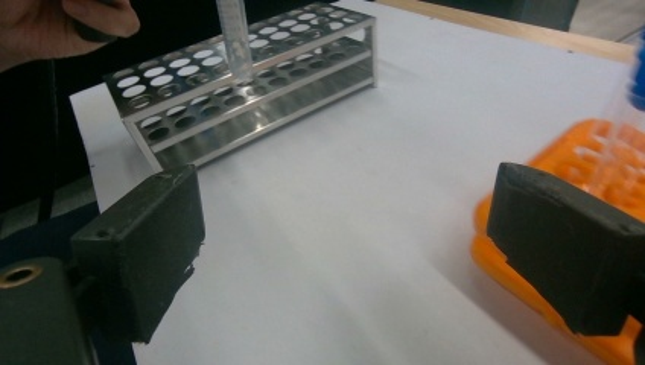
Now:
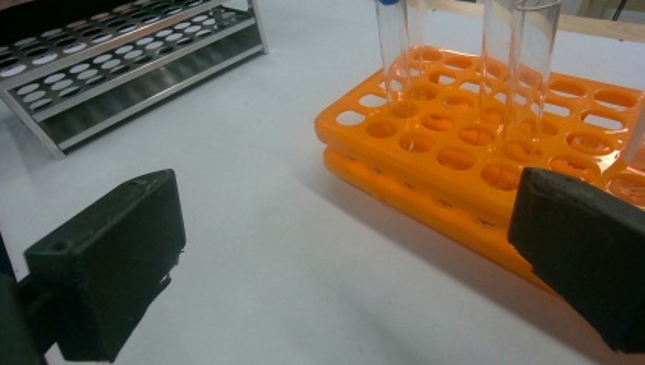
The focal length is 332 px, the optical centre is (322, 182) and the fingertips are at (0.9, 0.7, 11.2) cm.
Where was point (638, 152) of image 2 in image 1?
out of view
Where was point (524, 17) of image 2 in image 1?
out of view
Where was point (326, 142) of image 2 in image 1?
[479, 230]
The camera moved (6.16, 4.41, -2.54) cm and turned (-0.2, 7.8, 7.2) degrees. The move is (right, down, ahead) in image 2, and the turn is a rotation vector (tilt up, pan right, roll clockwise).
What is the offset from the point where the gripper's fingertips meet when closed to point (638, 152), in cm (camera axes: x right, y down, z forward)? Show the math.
Same point in image 1: out of view, so can't triangulate
Depth by eye ≈ 14.2 cm
Right of the camera ≈ 13.7 cm
Down from the camera ≈ -1.3 cm
Offset = (right, down, depth) − fingertips = (13.7, -1.3, 14.2) − (0.9, 0.7, 11.2) = (12.8, -2.0, 3.0) cm
Would the fingertips close on that exact spot? no
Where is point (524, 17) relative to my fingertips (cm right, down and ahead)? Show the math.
Same point in image 1: out of view, so can't triangulate
Depth by eye ≈ 12.2 cm
Right of the camera = (x − centre x) × depth ÷ focal length = (524 − 322) × 12.2 ÷ 332 = 7.4 cm
Down from the camera = (y − centre y) × depth ÷ focal length = (17 − 182) × 12.2 ÷ 332 = -6.1 cm
Offset = (right, down, depth) − fingertips = (7.4, -6.1, 12.2) − (0.9, 0.7, 11.2) = (6.5, -6.8, 1.0) cm
Would the fingertips close on that exact spot? no
